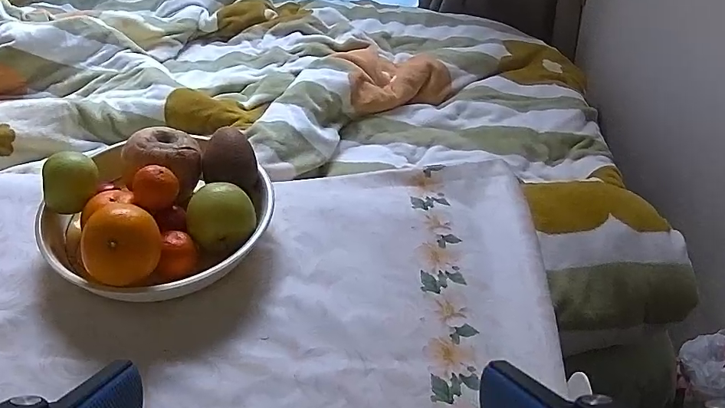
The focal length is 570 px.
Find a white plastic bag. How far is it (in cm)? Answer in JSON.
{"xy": [722, 368], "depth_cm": 64.4}
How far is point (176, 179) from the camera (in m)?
0.423
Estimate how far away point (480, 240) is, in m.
0.466
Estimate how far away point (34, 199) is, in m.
0.498
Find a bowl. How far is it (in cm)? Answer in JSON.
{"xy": [50, 226], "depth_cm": 43.6}
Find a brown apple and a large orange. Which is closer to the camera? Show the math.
Brown apple: pixel (152, 146), depth: about 44.5 cm
Large orange: pixel (122, 240), depth: about 36.7 cm
Compare the depths: 36.7 < 44.5
Answer: large orange
